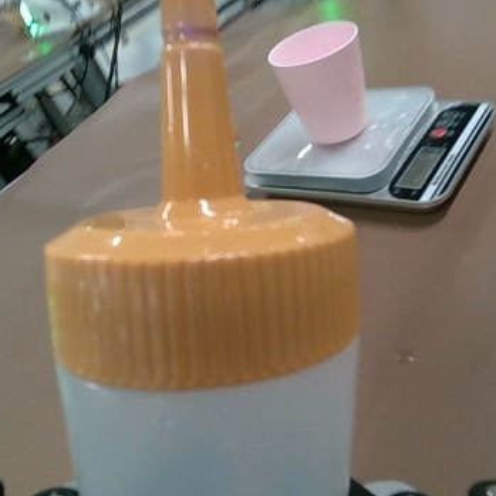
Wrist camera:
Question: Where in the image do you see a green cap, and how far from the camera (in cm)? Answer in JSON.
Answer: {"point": null, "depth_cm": null}

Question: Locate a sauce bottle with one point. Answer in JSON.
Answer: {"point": [208, 391]}

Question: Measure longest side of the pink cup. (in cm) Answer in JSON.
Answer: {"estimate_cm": 10.2}

